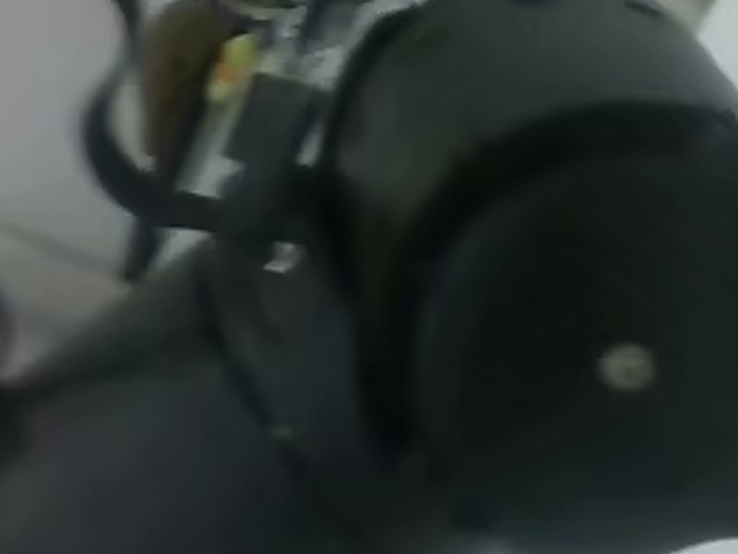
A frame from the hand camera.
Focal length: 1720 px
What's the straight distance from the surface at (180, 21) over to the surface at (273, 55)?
Just about 0.45 m.
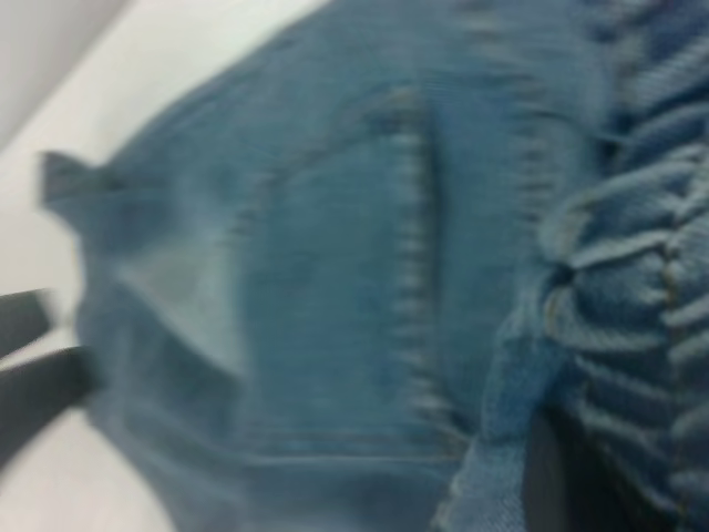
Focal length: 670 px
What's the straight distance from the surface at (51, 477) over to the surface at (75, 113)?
Just about 0.32 m.
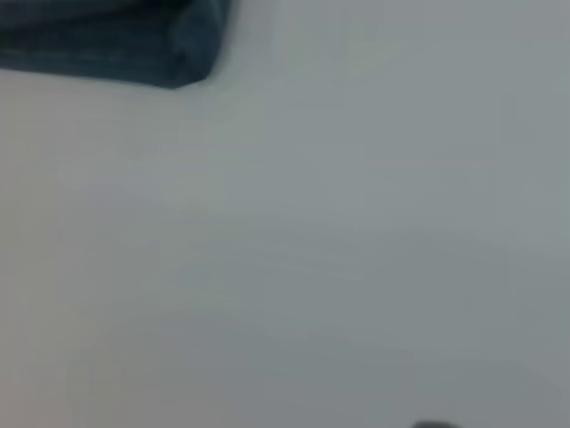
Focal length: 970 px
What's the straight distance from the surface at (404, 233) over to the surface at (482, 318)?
Just about 0.06 m.
